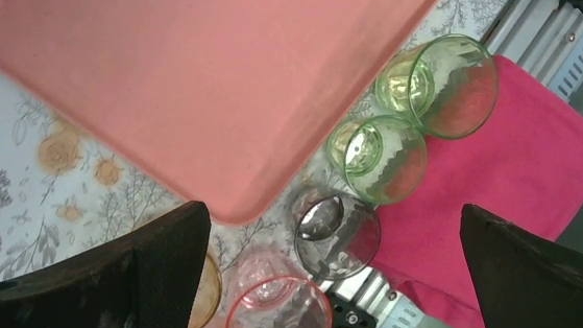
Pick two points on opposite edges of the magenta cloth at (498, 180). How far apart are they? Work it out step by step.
True span ≈ 25.3 cm
Opposite edges: (407, 295), (561, 102)
Span in the image = √((561 − 407)² + (295 − 102)²) = 247 px
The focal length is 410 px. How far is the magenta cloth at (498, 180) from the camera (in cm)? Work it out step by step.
Depth = focal length × true span / span in the image = 410 × 25.3 / 247 = 42.0 cm
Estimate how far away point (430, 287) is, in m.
0.409
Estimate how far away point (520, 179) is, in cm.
41.7
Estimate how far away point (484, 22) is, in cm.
42.5
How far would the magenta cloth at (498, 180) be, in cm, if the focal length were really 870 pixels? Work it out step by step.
Depth = focal length × true span / span in the image = 870 × 25.3 / 247 = 89.1 cm
